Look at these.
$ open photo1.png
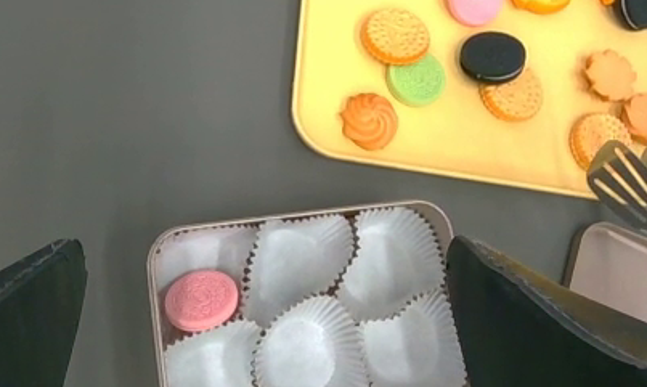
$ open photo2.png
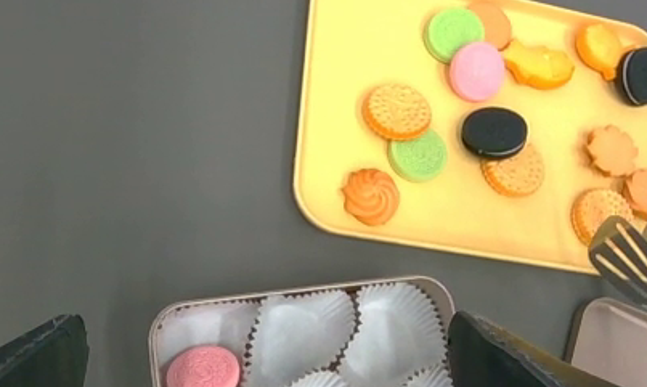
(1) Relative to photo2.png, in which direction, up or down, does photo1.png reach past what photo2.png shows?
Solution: Down.
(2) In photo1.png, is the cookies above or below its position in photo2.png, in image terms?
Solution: Above.
